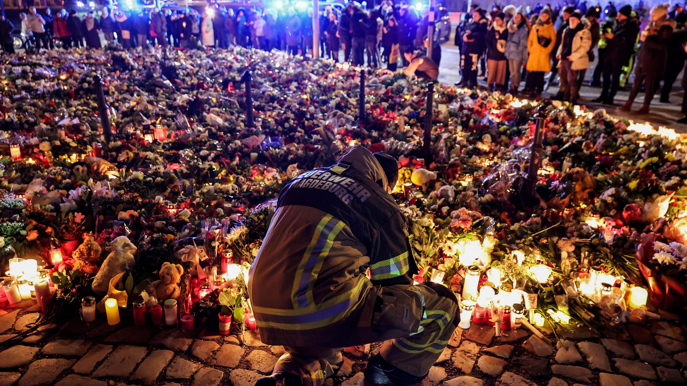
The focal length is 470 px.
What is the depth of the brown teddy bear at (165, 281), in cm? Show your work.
Edge pixels: (165, 262), (165, 300)
Actual size ≈ 29.9 cm
Size in the image = 300 − 262 = 38 px
Depth = focal length × actual size / size in the image = 470 × 29.9 / 38 = 369.8 cm
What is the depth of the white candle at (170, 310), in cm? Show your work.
Edge pixels: (170, 298), (171, 325)
Actual size ≈ 20.2 cm
Size in the image = √((171 − 170)² + (325 − 298)²) = 27 px
Depth = focal length × actual size / size in the image = 470 × 20.2 / 27 = 351.6 cm
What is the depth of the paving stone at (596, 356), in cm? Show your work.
Edge pixels: (578, 343), (611, 371)
Actual size ≈ 30.6 cm
Size in the image = √((611 − 578)² + (371 − 343)²) = 43 px
Depth = focal length × actual size / size in the image = 470 × 30.6 / 43 = 334.5 cm
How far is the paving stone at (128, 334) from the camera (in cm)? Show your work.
Edge pixels: (107, 337), (150, 337)
Actual size ≈ 31.7 cm
Size in the image = 150 − 107 = 43 px
Depth = focal length × actual size / size in the image = 470 × 31.7 / 43 = 346.5 cm
